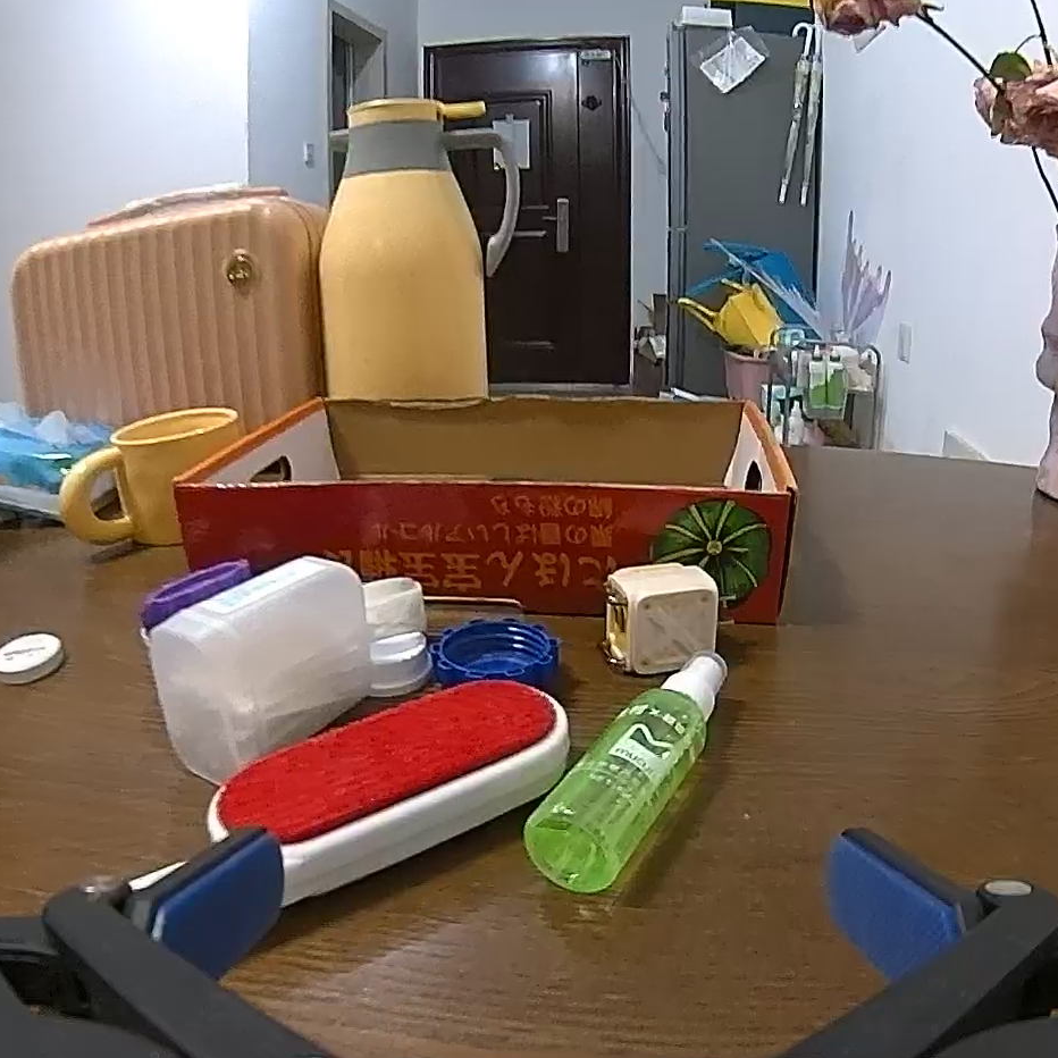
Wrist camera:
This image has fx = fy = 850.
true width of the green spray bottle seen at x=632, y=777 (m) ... 0.034
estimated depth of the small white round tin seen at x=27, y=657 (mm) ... 378
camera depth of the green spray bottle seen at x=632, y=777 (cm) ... 26.6
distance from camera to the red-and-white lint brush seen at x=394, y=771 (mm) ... 266
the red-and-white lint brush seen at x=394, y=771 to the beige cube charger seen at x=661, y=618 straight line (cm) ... 14.9
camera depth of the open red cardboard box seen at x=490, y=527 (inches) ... 16.2
